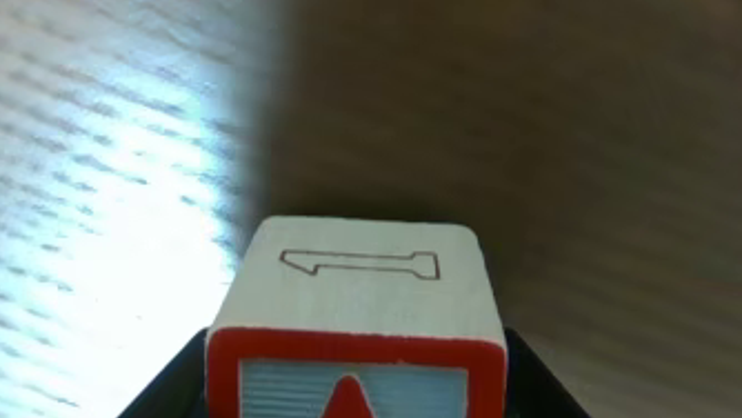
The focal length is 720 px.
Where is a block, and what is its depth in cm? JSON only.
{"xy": [354, 361], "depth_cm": 7.0}
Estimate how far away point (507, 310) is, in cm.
10.5
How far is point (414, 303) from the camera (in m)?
0.077
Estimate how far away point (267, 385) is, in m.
0.071
